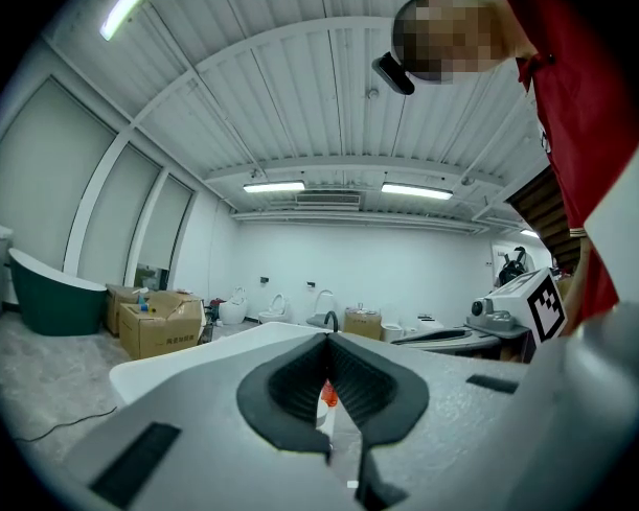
Could you estimate how far the surface at (408,330) is from the camera? Use a full sentence.
The surface at (408,330) has a depth from the camera of 2.33 meters.

How far from the camera would you say the red bottle located at (325,391) is? Use a full sentence.
In this image, the depth of the red bottle located at (325,391) is roughly 0.47 meters.

Measured from the camera, is the surface at (375,223) farther than the surface at (237,154)? Write 1 for yes and 0 for no.
1

Find the depth of the surface at (450,222). Use a full sentence.
From the look of it, the surface at (450,222) is 2.86 meters from the camera.

In three-dimensional space, how far apart are the surface at (451,321) and the red bottle located at (325,391)? Use a full sentence.
Measured in 3D, the distance from the surface at (451,321) to the red bottle located at (325,391) is 3.86 meters.

